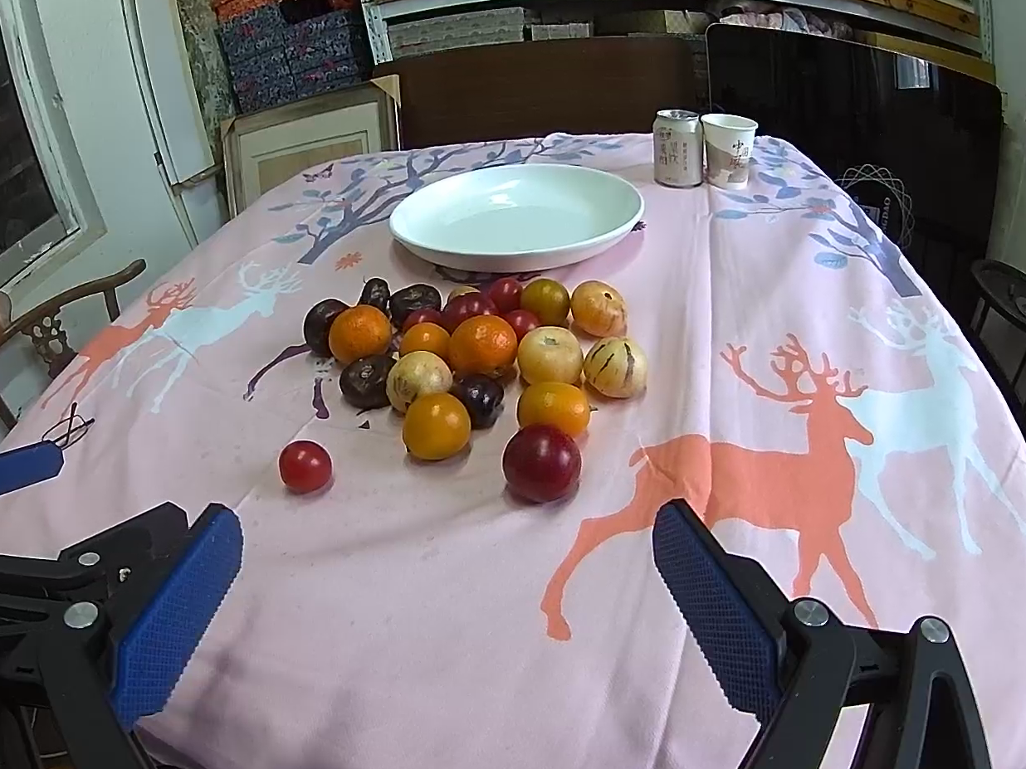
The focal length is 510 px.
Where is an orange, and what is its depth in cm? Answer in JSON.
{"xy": [362, 330], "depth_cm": 35.6}
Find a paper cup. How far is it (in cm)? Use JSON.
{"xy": [730, 135], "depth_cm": 48.8}
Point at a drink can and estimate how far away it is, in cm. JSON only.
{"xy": [676, 128], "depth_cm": 51.9}
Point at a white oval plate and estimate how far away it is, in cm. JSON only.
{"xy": [528, 217], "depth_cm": 52.8}
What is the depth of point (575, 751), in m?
0.145
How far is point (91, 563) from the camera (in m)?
0.112
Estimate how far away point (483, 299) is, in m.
0.357
